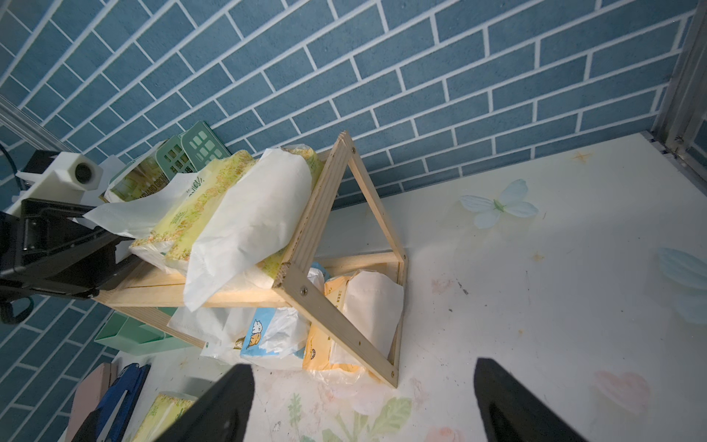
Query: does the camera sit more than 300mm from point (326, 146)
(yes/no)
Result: Yes.
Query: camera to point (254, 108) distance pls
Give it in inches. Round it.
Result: 19in.
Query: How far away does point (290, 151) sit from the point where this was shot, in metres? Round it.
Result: 0.25m.
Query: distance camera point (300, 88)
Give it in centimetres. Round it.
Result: 45cm.
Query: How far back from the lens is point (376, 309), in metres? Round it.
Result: 0.31m.
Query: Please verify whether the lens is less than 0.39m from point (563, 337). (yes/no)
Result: Yes.
